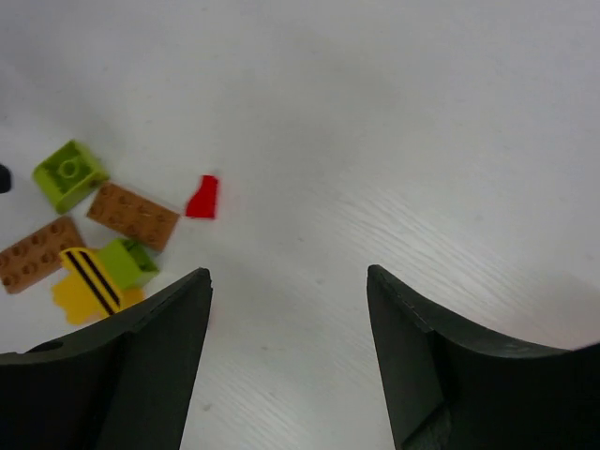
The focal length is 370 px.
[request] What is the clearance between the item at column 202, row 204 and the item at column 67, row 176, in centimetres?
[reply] About 6.3 centimeters
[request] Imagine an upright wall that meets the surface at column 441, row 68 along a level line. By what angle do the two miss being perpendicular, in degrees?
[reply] About 0°
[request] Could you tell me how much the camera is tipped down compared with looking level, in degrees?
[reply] About 84°
